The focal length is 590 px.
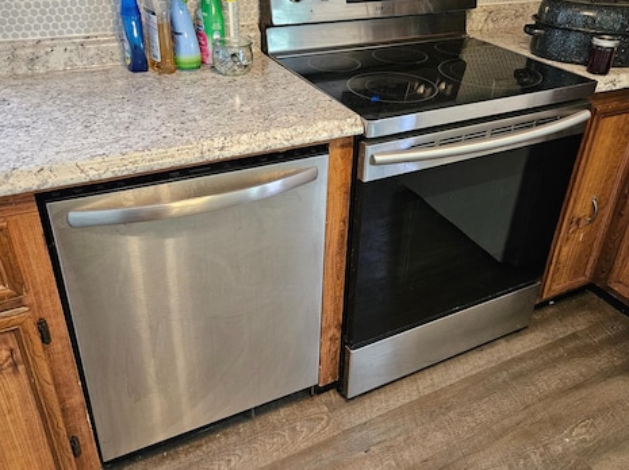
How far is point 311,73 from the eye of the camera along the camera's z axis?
1.51 m

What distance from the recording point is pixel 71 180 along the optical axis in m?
1.03

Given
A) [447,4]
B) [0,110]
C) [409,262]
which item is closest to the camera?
[0,110]

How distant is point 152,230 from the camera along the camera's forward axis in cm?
117

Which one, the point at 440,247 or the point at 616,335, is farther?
the point at 616,335

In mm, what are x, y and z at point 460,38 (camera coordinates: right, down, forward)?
(478, -643, 1895)

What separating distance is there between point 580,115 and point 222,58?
0.93 metres

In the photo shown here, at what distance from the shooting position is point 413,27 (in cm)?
180

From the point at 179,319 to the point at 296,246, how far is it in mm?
301

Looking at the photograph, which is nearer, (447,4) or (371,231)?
(371,231)

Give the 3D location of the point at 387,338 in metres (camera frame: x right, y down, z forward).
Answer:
(0.20, 0.28, 1.64)

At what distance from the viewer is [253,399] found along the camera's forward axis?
1589mm

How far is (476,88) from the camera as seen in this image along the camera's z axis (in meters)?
1.45

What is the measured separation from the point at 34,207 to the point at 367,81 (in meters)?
0.82

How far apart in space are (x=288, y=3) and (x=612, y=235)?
1.29m

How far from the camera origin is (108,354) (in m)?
1.29

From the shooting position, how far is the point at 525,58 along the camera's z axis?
5.59ft

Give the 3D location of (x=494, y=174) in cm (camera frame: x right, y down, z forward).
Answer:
(47, -16, 152)

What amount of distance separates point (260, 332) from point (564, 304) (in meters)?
1.22

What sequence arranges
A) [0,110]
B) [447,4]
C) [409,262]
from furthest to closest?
[447,4], [409,262], [0,110]

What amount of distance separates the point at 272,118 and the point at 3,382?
74cm

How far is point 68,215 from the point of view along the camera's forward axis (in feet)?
3.53

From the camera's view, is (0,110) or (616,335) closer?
(0,110)
